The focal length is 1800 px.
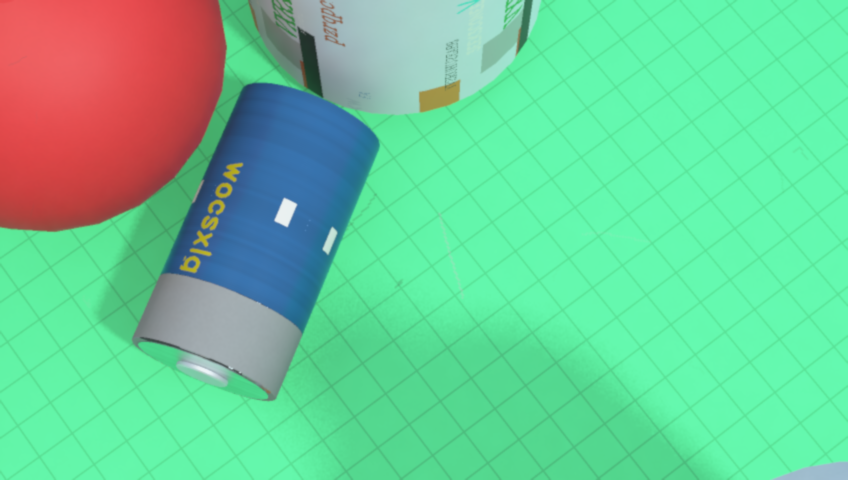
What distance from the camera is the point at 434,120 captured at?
414 mm

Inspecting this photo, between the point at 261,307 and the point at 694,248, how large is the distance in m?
0.10

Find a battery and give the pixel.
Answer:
(258,241)

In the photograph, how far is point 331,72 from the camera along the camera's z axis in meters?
0.39

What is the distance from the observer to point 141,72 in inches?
13.91

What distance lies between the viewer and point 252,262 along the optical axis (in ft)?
1.22

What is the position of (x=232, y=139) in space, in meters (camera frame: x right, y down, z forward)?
(-0.041, -0.021, 0.383)

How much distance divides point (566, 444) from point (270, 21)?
0.368ft

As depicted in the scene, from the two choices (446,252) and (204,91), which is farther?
(446,252)

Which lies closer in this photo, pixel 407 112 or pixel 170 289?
pixel 170 289

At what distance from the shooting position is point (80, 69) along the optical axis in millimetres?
347

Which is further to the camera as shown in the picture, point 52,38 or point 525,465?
point 525,465

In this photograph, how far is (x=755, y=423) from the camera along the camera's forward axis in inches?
15.53

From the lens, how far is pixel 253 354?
0.37 metres

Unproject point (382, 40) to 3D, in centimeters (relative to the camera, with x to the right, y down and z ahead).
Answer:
(-0.8, -4.1, 36.7)

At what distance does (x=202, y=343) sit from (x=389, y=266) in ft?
0.18

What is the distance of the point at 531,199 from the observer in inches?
16.10

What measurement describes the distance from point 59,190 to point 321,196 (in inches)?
2.16
